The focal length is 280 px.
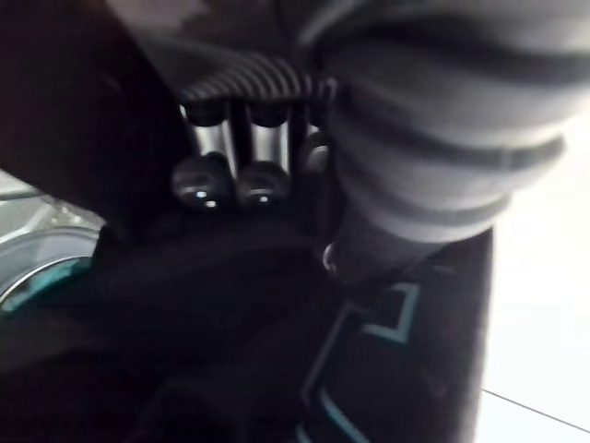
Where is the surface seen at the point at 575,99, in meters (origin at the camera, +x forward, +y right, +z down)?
(0.047, 0.047, -0.022)

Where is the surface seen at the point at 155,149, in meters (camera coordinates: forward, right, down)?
(0.116, -0.062, -0.033)

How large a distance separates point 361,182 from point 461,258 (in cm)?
4.1

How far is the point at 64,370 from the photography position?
7.5 cm

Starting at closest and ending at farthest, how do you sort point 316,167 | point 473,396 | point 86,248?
point 473,396
point 316,167
point 86,248

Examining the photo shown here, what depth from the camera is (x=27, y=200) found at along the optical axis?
42.9 cm

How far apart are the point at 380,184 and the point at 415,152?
11mm

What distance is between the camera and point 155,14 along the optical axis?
0.222ft

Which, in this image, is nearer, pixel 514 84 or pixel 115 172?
pixel 514 84

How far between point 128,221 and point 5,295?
0.50 m

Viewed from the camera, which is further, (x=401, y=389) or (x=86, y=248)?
(x=86, y=248)

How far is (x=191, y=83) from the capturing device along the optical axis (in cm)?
8.3

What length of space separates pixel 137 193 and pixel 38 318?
5.6 centimetres

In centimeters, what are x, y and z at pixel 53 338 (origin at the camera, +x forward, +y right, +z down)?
(8.3, -7.5, 3.3)

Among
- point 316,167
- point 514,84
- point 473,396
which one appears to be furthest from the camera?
point 316,167

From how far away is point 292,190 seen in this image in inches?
4.04

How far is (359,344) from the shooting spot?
78 mm

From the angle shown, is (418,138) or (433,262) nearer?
(418,138)

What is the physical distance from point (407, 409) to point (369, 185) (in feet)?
0.18

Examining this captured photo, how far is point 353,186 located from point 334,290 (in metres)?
0.04

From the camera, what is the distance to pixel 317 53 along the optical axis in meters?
0.06

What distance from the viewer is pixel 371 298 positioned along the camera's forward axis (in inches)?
3.35

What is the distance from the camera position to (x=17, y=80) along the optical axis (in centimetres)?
9.1
